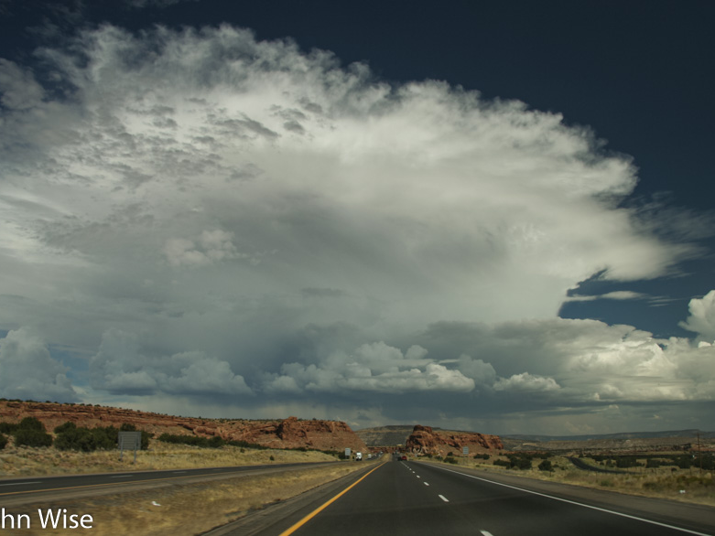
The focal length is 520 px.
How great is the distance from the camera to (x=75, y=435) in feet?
176

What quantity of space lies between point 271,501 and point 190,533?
800 cm

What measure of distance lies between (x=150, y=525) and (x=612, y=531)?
34.2 feet

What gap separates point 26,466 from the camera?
35237 millimetres

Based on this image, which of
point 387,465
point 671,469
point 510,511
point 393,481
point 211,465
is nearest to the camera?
point 510,511

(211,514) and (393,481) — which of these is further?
(393,481)

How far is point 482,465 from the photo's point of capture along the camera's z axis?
2662 inches

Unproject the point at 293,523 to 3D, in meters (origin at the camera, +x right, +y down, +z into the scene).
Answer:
(-1.52, 6.18, 12.56)

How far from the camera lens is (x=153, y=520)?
1325 cm

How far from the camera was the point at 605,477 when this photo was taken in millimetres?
28388

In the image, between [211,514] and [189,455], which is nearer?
[211,514]

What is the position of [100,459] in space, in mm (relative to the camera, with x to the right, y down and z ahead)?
(-21785, 16355, 45189)

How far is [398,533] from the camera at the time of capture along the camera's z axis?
429 inches

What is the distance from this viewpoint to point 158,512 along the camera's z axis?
47.5ft

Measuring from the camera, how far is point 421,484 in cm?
2668

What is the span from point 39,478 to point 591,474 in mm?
33133

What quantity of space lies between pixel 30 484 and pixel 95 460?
21821mm

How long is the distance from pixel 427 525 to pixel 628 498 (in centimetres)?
1090

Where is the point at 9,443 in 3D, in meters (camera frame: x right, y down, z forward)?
(-31.06, 15.75, 48.03)

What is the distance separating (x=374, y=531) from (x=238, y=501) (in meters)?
9.03

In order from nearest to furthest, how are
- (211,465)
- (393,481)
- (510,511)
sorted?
(510,511), (393,481), (211,465)

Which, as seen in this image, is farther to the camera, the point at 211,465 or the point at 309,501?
the point at 211,465

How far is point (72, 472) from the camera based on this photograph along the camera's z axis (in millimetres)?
36070
